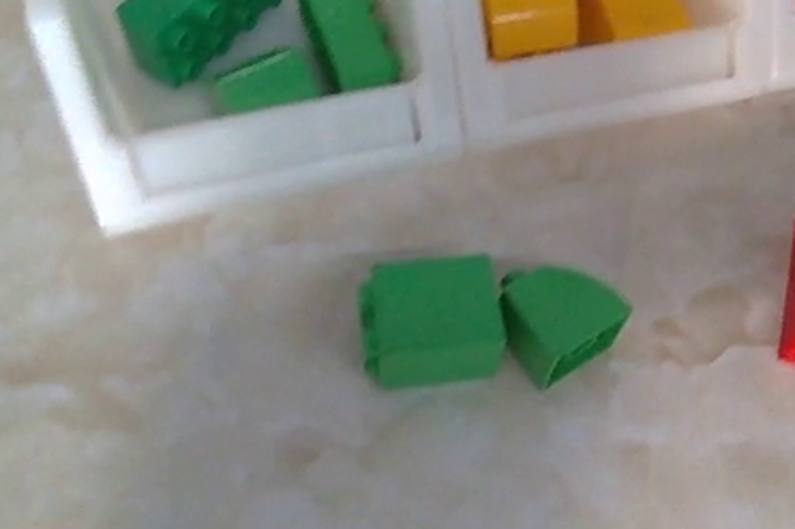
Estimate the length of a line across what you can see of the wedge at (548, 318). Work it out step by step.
Real span ≈ 3.6 cm
Opposite edges: (509, 344), (603, 283)
Apparent span = √((603 − 509)² + (344 − 283)²) = 112 px
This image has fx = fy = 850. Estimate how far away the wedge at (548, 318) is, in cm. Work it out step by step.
Distance = focal length × real span / apparent span = 850 × 3.6 / 112 = 27.3 cm
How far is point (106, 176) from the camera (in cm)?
25.7
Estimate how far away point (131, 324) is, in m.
0.28
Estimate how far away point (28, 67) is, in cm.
32.1
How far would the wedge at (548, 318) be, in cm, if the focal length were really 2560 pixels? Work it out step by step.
Distance = focal length × real span / apparent span = 2560 × 3.6 / 112 = 82.3 cm
